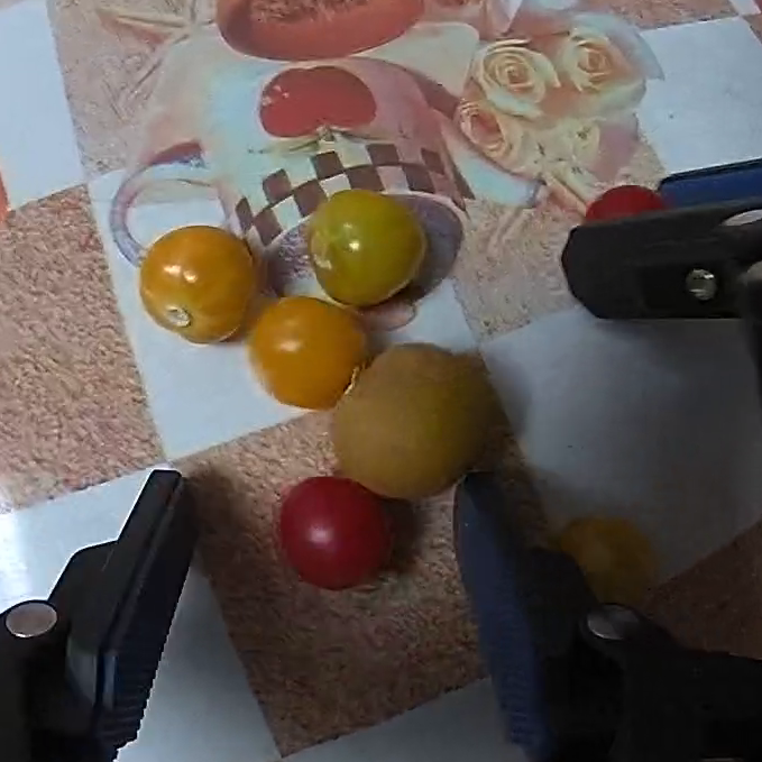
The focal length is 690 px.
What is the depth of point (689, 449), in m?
0.133
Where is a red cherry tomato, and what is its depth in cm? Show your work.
Position in the image: (331, 523)
Opposite edges: (278, 533), (391, 533)
Size in the image = 391 − 278 = 113 px
Actual size ≈ 1.9 cm
Distance = focal length × actual size / size in the image = 690 × 1.9 / 113 = 11.6 cm
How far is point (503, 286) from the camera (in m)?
0.143
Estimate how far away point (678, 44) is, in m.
0.169
